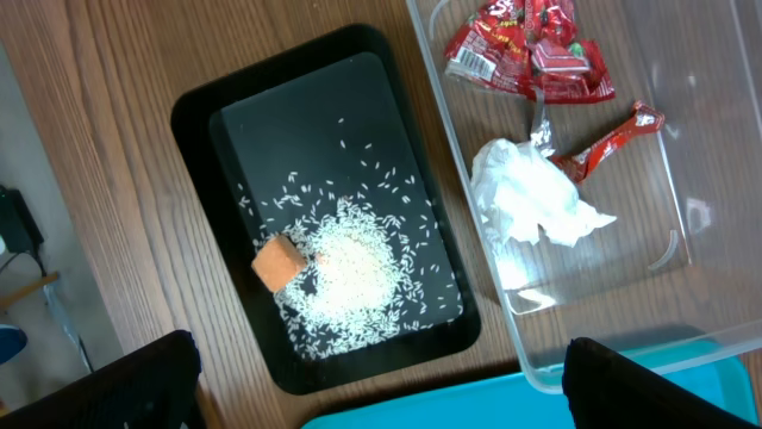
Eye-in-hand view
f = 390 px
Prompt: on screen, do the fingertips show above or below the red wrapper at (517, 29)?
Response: In the picture, the fingertips are below the red wrapper at (517, 29).

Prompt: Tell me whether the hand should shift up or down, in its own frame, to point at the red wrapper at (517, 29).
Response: Move up.

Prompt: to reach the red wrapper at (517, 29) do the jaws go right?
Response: yep

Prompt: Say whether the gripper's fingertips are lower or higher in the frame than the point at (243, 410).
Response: The gripper's fingertips are higher in the frame.

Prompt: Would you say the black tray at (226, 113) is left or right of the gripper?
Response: For the black tray at (226, 113), it's left.

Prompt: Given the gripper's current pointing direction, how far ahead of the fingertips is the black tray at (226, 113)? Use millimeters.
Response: It's 273 mm.

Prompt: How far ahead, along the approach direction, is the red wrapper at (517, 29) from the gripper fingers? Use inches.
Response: 10.1 in more.

